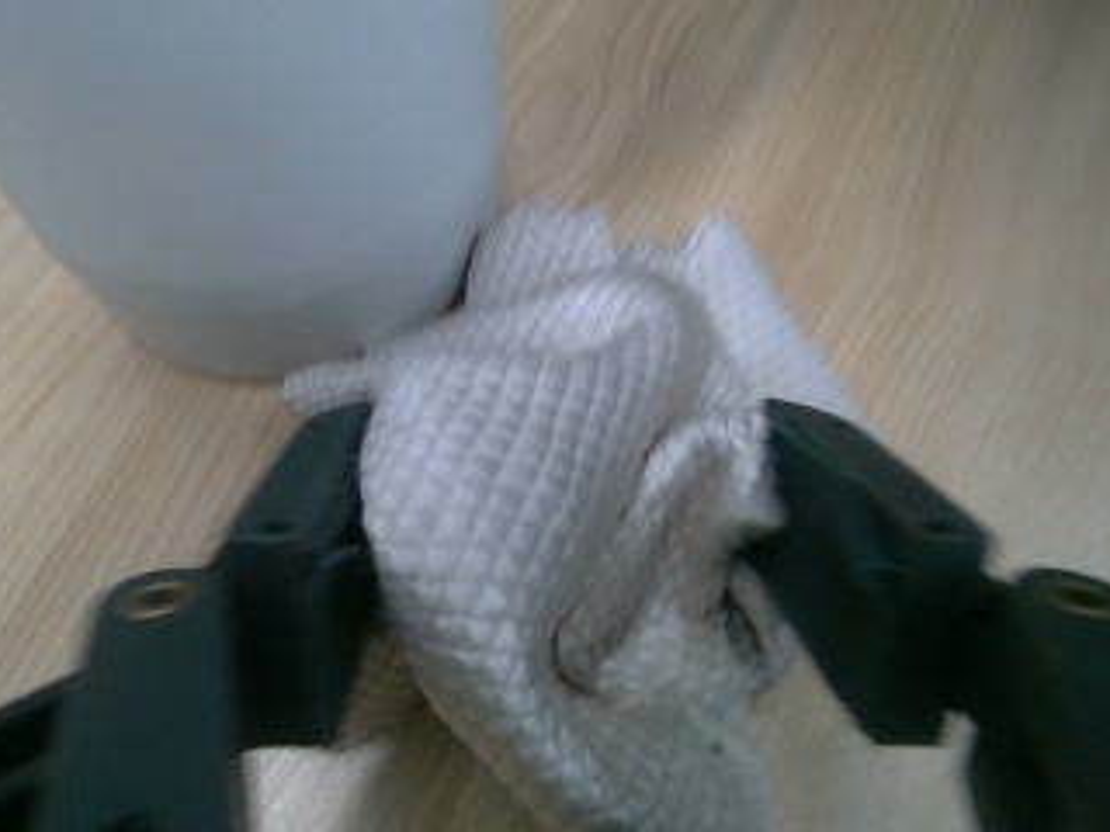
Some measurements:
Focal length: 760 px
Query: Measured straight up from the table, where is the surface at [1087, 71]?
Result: roughly 0.0cm
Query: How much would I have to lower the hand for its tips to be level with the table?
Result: roughly 1.7cm
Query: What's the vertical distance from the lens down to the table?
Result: roughly 12.3cm
